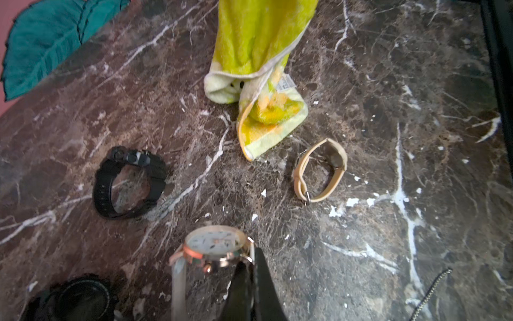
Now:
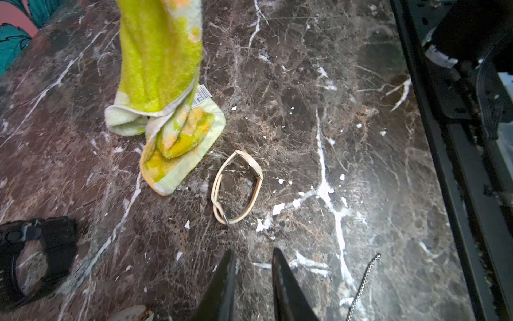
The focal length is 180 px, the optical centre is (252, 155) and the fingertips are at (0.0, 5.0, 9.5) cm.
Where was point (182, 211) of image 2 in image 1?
[260, 180]
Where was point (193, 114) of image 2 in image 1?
[279, 97]
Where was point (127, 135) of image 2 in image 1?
[217, 101]
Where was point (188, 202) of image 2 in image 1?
[265, 173]
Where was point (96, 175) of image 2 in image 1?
[183, 130]
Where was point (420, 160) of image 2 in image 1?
[502, 196]
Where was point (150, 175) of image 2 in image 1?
[241, 136]
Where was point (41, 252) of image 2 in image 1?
[135, 180]
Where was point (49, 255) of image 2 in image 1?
[153, 183]
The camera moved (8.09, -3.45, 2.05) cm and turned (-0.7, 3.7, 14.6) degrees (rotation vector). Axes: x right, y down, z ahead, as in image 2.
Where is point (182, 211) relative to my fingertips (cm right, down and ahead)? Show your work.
Match in image 1: (260, 180)
Lens distortion: small
Corrected for the turn = (260, 180) rotated by (0.7, -3.7, -14.6) degrees = (254, 176)
Parallax in x = 254 - 182 = 72 px
Pixels from centre = 254 - 252 = 2 px
Depth = (focal length * move right - pixels from centre * move ahead) / parallax = (180 * 8.09 - 2 * 2.05) / 72 = (1456.2 - 4.1) / 72 = 1452.1 / 72 = 20.2 cm
Right of the camera ~ -7.8 cm
Down from the camera ~ 5.9 cm
From the fingertips = (right, down, depth) - fingertips = (-7.8, 5.9, 20.2) - (0.0, 5.0, 9.5) = (-7.8, 0.9, 10.7) cm
Would closing now pinch that exact spot? no
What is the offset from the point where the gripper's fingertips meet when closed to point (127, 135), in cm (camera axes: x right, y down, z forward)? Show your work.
Match in image 1: (217, 101)
Lens distortion: small
Corrected for the turn = (217, 101) rotated by (0.7, -3.7, -14.6) degrees = (192, 110)
Parallax in x = 192 - 127 = 65 px
Pixels from centre = 192 - 252 = -60 px
Depth = (focal length * move right - pixels from centre * move ahead) / parallax = (180 * 8.09 - (-60) * 2.05) / 65 = (1456.2 - (-123)) / 65 = 1579.2 / 65 = 24.3 cm
Right of the camera = (x - centre x) * depth / focal length = (127 - 252) * 24.3 / 180 = -16.9 cm
Down from the camera = (y - centre y) * depth / focal length = (135 - 155) * 24.3 / 180 = -2.7 cm
From the fingertips = (right, down, depth) - fingertips = (-16.9, -2.7, 24.3) - (0.0, 5.0, 9.5) = (-16.9, -7.7, 14.8) cm
Would closing now pinch that exact spot? no
